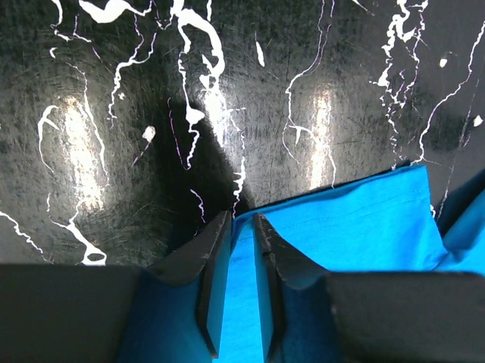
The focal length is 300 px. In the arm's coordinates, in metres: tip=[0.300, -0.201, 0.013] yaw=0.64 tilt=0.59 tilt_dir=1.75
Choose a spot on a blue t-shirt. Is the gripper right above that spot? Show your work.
Blue t-shirt: at (356, 218)
Going straight down, the gripper lands at: (237, 218)
Offset right in the picture ~ 0.070 m
Offset up in the picture ~ -0.007 m
Picture right, in the arm's axes = (cos(yaw), sin(yaw)) = (cos(0.64), sin(0.64)) = (0.802, 0.597)
Picture up, in the arm's axes = (-sin(yaw), cos(yaw)) = (-0.597, 0.802)
Move = offset right * picture right + offset up * picture up = 0.070 * (0.802, 0.597) + (-0.007) * (-0.597, 0.802) = (0.060, 0.036) m
Goal = tip + move = (0.300, -0.201) + (0.060, 0.036) = (0.360, -0.165) m
Length of the move = sqrt(0.060**2 + 0.036**2) = 0.070 m
Lined up (within 0.02 m)? 0.070 >= 0.02, so no
